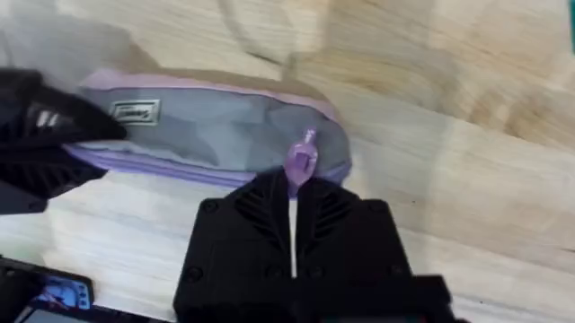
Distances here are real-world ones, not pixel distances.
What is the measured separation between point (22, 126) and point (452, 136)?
1.047 ft

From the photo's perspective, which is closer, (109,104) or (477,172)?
(109,104)

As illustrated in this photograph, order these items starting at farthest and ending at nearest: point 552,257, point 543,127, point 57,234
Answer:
point 57,234, point 552,257, point 543,127

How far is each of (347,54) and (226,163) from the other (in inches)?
5.05

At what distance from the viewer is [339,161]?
23.9cm

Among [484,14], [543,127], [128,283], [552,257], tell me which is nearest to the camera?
[484,14]

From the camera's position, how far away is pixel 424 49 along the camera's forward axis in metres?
0.253

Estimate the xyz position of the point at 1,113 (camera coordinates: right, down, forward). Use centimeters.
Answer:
(-16.0, -2.4, 18.0)

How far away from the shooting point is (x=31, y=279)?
453 mm

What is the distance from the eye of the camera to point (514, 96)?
0.269 metres

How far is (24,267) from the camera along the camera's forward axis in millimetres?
450

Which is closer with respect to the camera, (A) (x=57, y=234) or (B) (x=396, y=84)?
(B) (x=396, y=84)

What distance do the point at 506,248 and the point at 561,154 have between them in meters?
0.127

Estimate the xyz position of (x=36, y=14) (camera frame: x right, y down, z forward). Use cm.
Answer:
(-20.3, -11.3, 26.2)

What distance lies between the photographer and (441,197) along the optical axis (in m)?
0.334

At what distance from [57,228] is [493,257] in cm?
52.5

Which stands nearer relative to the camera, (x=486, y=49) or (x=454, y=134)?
(x=486, y=49)

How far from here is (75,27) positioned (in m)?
0.265

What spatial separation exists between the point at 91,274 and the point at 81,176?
0.308 metres

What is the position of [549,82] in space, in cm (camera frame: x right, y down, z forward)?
(20.4, -5.9, 26.0)

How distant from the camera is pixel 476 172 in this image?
0.314 meters

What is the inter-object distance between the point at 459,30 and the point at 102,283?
1.744 ft

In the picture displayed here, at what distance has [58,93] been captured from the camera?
204mm
